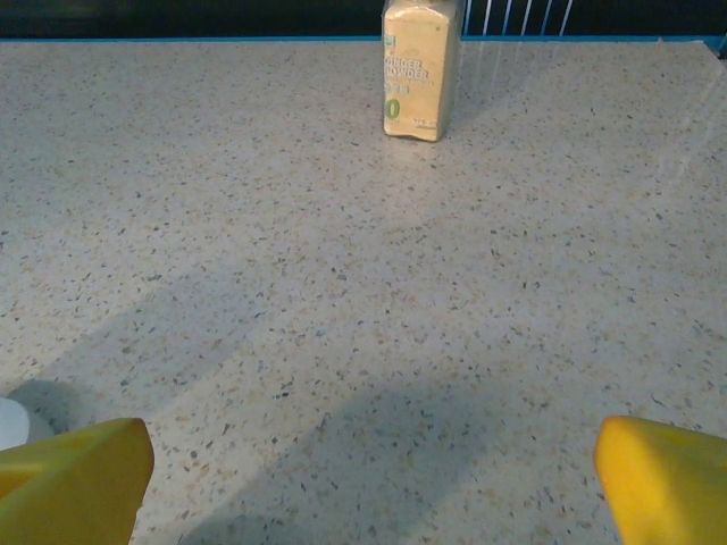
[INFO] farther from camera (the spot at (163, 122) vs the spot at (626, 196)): The spot at (163, 122).
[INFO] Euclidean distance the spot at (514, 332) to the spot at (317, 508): 11.7 cm.
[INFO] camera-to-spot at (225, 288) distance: 23.3 cm.
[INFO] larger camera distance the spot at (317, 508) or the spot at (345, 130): The spot at (345, 130).
